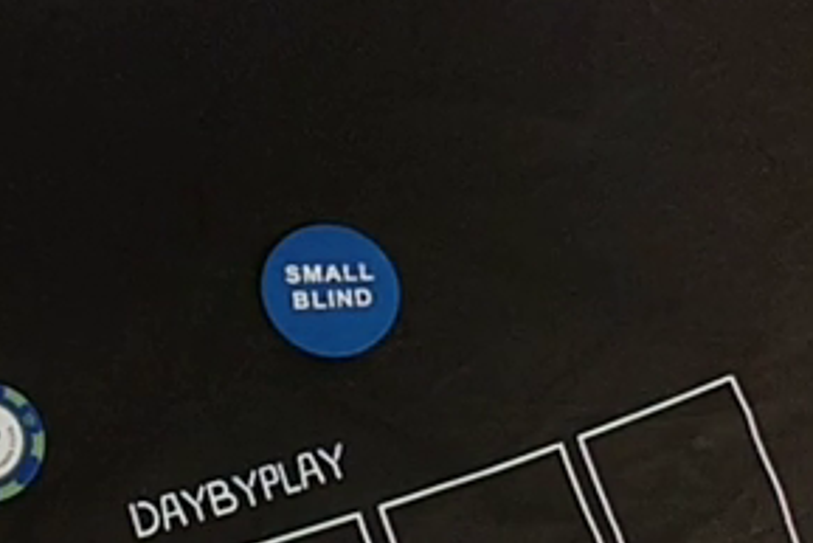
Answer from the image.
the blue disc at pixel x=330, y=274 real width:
4.7 cm.
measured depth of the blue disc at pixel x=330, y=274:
33.6 cm.
